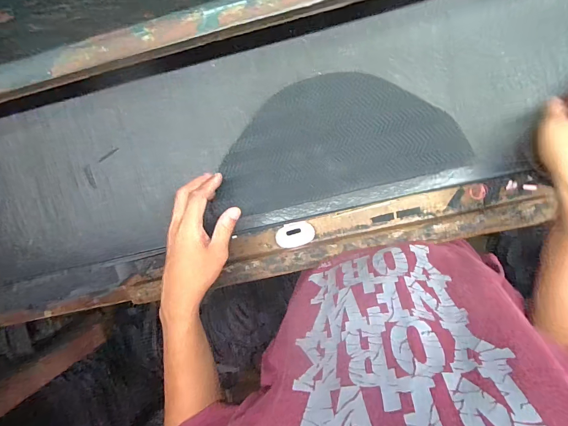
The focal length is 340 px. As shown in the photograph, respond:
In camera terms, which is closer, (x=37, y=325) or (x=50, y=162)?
(x=50, y=162)

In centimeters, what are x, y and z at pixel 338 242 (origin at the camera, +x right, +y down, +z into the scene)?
(8.9, 4.8, 54.0)

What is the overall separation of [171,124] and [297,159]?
19.7 cm

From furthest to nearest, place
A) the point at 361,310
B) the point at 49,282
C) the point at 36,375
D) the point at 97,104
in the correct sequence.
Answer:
1. the point at 36,375
2. the point at 49,282
3. the point at 97,104
4. the point at 361,310

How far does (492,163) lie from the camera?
0.47 m

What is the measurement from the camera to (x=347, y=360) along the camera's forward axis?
0.30 m

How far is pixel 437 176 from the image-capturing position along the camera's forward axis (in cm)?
48.4

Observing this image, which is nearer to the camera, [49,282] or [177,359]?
[177,359]

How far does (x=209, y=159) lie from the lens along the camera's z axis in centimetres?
52.9

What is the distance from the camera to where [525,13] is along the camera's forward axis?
447 millimetres

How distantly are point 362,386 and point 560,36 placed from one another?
0.52m

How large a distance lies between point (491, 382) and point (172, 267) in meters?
0.34

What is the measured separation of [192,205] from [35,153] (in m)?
0.33

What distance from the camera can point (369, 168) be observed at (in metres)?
0.50

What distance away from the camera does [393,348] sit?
29.4 centimetres

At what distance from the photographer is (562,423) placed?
19.4cm

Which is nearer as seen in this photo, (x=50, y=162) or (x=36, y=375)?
(x=50, y=162)

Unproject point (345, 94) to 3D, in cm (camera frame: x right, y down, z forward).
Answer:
(8.7, -16.5, 47.8)

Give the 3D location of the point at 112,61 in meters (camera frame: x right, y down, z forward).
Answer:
(-0.215, -0.190, 0.446)

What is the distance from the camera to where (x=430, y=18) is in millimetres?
465

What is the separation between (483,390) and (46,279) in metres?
0.68

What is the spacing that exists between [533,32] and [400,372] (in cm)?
48.1

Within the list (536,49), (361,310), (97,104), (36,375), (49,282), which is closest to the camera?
(361,310)
